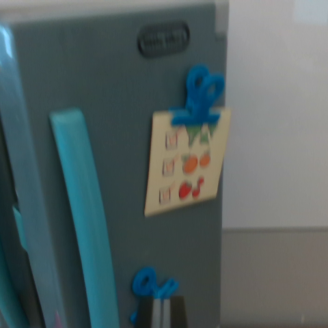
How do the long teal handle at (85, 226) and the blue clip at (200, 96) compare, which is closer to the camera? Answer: The long teal handle.
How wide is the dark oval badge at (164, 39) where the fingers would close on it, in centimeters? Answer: 2.1 cm.
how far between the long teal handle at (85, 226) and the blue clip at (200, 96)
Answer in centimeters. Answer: 12.5 cm.
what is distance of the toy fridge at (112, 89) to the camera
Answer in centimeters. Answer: 25.9 cm.
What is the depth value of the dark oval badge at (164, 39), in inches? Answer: 10.8 in.
